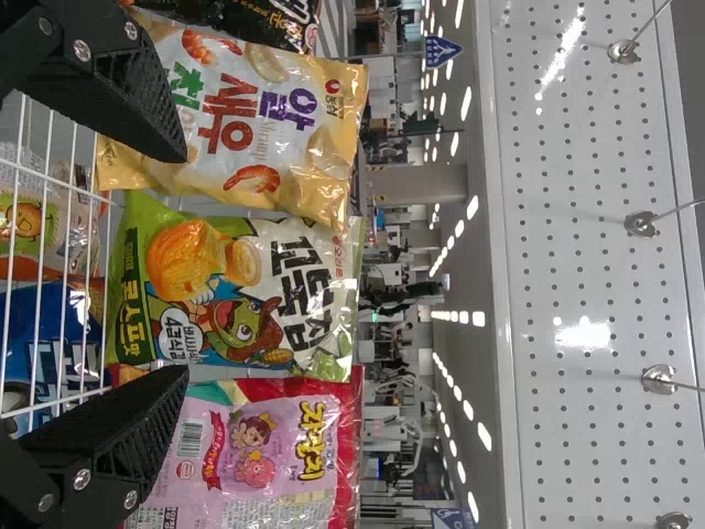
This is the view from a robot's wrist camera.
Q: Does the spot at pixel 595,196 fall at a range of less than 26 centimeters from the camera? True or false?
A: false
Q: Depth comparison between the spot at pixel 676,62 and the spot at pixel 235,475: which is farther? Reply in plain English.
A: The spot at pixel 676,62 is further.
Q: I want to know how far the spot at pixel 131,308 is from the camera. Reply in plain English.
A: I'd estimate 36.4 centimeters.
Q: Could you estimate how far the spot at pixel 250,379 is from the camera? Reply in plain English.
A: 40.5 centimeters, roughly.
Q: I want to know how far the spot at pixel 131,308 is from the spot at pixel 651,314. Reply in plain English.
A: Somewhere around 46.6 centimeters.
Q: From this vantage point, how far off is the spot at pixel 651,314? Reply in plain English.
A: 40.1 centimeters, roughly.
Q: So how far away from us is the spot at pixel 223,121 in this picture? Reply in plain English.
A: Maybe 38.8 centimeters.
